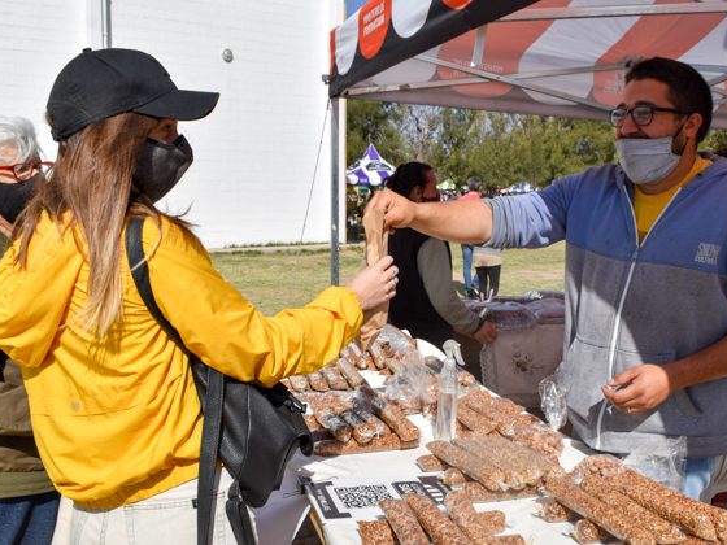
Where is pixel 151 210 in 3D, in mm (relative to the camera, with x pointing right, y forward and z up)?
(-485, 1572, 141)

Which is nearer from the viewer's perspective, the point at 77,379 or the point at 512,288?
the point at 77,379

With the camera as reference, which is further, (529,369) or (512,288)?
(512,288)

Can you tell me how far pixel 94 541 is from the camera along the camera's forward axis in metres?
1.71

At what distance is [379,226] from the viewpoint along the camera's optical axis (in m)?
2.39

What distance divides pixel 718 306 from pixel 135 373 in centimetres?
176

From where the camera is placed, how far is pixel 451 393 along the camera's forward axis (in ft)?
8.44

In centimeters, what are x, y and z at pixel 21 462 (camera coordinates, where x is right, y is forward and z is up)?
(-115, 234, -64)

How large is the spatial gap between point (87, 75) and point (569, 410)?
6.37ft

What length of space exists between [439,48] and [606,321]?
2986 millimetres

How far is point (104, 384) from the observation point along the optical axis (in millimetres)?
1565

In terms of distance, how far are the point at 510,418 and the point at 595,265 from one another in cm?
71

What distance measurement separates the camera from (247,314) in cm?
159

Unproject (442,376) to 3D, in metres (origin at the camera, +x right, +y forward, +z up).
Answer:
(0.31, 2.64, -0.41)

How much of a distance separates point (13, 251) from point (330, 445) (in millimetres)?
1348

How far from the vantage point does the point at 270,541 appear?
2421 millimetres

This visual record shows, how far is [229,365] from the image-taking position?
1.59 meters

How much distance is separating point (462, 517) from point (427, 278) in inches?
99.9

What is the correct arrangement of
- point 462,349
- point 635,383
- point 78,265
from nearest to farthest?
1. point 78,265
2. point 635,383
3. point 462,349

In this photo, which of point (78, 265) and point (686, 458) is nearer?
point (78, 265)

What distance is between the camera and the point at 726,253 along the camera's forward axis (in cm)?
209

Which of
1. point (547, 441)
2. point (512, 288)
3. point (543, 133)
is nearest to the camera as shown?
point (547, 441)

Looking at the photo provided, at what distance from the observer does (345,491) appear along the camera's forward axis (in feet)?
7.23
